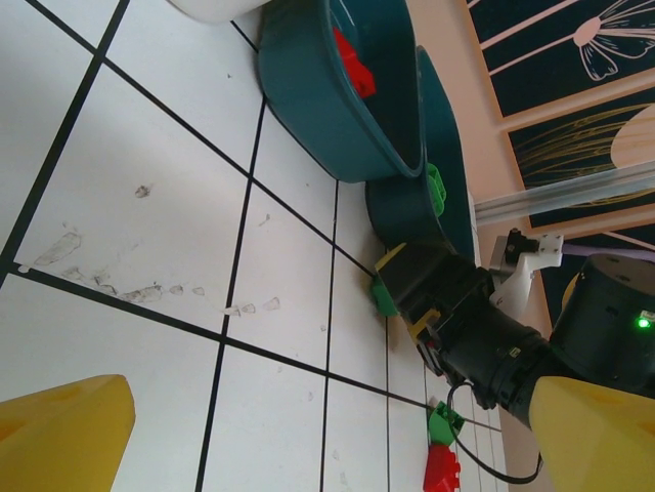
Q1. How far does the surface at x=135, y=232 lie from the point of view of this shot? Measure in cm. Round it.
A1. 17

Q2. What's the 3D distance the surface at x=581, y=252 to the surface at x=441, y=403? Measure in cm. Round it.
A2. 58

Q3. For the log: distance between the surface at x=42, y=121 and the surface at x=135, y=232? Measure in cm. Round it.
A3. 5

Q4. From the camera, how far is the surface at x=219, y=163? Measure in cm. Round it.
A4. 23

